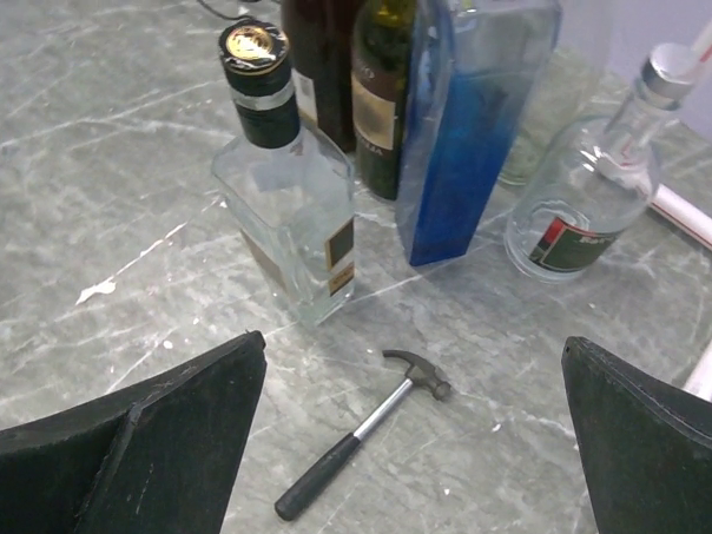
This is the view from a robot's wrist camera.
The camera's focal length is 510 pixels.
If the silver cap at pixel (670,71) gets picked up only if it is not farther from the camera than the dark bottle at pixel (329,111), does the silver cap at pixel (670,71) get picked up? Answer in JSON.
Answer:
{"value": "yes"}
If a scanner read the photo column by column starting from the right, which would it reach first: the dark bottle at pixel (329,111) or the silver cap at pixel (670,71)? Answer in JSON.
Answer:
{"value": "the silver cap"}
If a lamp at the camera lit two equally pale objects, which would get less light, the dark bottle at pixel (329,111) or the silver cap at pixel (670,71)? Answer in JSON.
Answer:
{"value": "the dark bottle"}
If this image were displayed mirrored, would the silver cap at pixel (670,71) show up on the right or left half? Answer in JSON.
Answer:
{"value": "left"}
